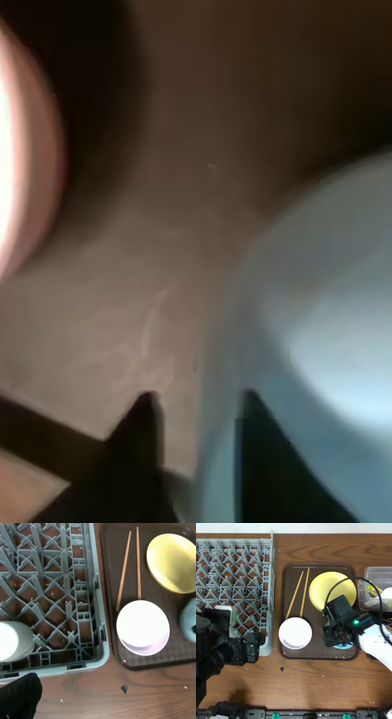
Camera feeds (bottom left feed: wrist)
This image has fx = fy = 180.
Left or right of the claw is the white cup at (1, 641)?
A: left
B: right
A
how far till the fingertips are even with the white cup at (1, 641)
A: 140 mm
B: 34 mm
C: 87 mm
D: 54 mm
A
Please report the left/right offset of the small dark chip at (123, 688) from the gripper. I need it in mm.
4 mm to the right
After going 160 mm forward, am I still short of the small dark chip at (123, 688)?
A: Yes
B: No
A
To line the tool tip up with the small dark chip at (123, 688), do you move up or down in the image?
A: up
B: down
B
